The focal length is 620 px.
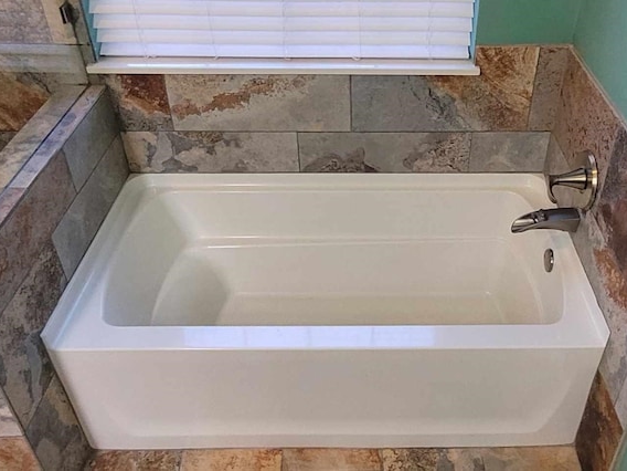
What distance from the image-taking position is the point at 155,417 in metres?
1.59

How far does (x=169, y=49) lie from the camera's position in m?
1.80

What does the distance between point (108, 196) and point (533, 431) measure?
1343 millimetres

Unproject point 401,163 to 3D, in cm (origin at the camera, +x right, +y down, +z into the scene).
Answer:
(28, -23, 195)

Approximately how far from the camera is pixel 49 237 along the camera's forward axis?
4.78ft

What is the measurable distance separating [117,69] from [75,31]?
145mm

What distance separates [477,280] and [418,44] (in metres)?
0.76

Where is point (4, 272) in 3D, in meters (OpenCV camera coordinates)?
(-0.64, 0.08, 1.29)

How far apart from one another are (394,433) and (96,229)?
3.22 feet

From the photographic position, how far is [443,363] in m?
1.42

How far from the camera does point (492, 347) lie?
1.38 meters

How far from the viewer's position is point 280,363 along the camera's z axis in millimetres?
1432

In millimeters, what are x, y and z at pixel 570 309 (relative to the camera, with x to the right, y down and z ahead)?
(608, 174, 1459)

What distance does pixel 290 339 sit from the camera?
142 cm

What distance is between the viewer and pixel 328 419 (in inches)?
61.9

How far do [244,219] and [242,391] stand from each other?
68 centimetres

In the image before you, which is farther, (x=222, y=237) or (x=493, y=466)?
(x=222, y=237)

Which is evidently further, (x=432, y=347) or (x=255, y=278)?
(x=255, y=278)

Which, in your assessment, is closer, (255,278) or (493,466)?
(493,466)

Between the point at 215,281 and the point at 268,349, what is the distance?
67cm

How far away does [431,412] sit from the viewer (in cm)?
155
